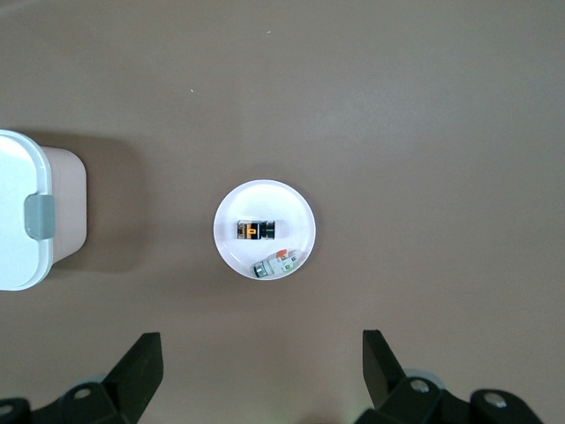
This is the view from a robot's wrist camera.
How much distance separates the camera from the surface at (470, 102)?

0.587 m.

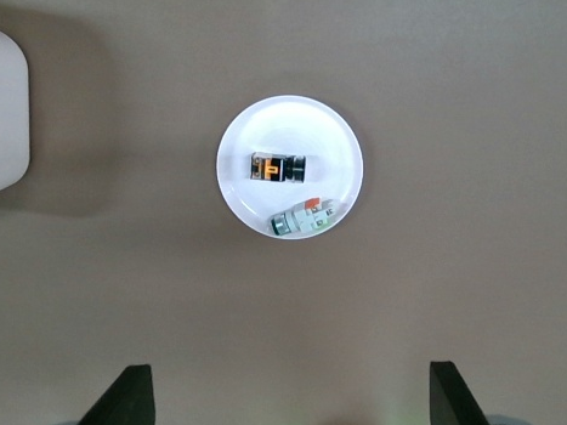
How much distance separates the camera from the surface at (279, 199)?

0.617 m.

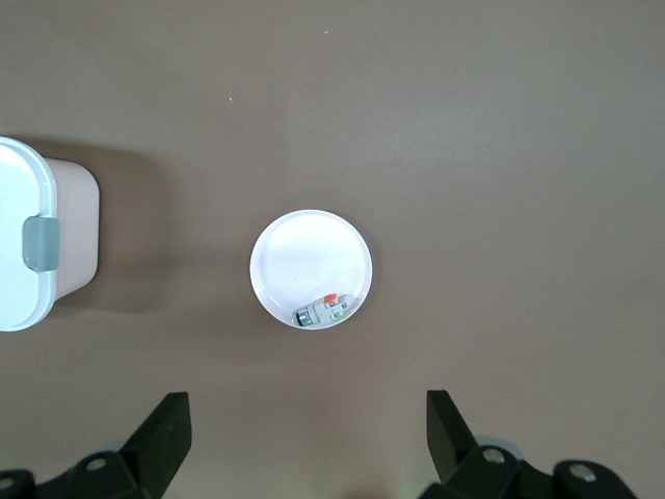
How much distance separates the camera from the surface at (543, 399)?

0.642 m.

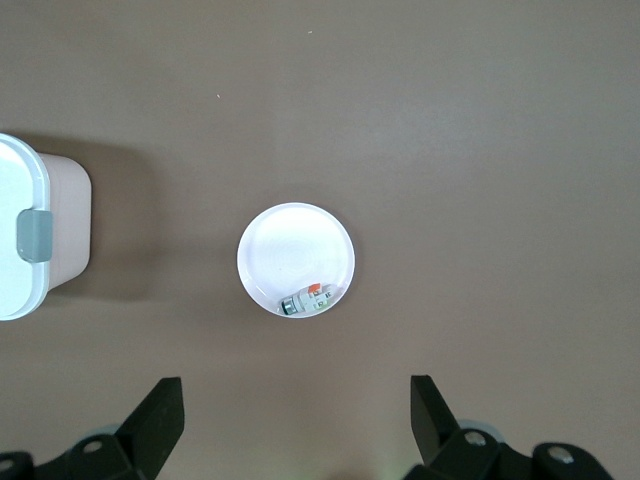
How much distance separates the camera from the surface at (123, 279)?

0.641 m.

